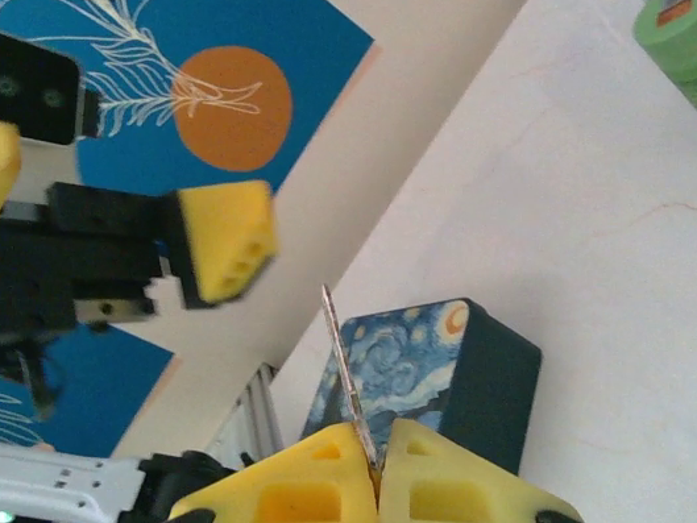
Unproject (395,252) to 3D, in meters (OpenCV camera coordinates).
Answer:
(0.059, -0.011, 0.637)

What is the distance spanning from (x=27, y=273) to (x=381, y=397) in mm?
239

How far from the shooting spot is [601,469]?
28.4cm

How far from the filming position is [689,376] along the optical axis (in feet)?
0.884

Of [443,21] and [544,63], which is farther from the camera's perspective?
[443,21]

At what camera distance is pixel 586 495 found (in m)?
0.284

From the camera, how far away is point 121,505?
0.453m

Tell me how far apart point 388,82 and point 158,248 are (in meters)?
0.561

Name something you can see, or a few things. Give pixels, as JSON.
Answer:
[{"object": "key", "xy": [345, 366]}]

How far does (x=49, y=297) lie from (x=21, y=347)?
0.130 feet

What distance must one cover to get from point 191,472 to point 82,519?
95 millimetres

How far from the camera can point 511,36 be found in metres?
0.679

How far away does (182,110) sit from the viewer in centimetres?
68.2

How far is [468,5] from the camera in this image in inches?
29.27

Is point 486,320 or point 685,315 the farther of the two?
point 486,320

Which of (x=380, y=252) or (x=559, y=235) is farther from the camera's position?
(x=380, y=252)

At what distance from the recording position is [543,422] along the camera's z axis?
33.3 centimetres

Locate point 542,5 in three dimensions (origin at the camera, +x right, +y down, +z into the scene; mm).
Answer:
(245, -324, 645)
